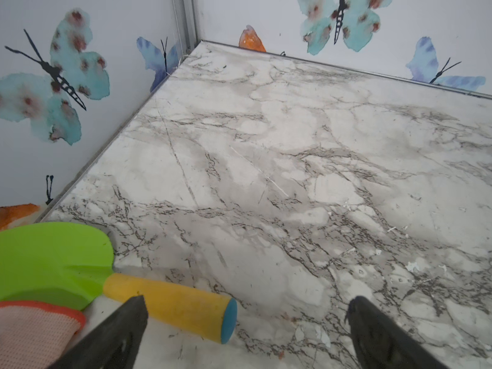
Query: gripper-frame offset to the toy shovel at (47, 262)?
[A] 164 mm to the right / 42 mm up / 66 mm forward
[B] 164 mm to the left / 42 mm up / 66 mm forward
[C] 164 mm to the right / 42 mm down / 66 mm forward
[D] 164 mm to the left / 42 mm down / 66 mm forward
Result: [D]
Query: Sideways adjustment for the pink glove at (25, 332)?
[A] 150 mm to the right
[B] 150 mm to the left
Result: [B]
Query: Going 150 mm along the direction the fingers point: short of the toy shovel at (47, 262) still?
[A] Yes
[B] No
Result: [B]
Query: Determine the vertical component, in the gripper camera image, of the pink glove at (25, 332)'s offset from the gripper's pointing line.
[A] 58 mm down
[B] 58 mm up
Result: [A]
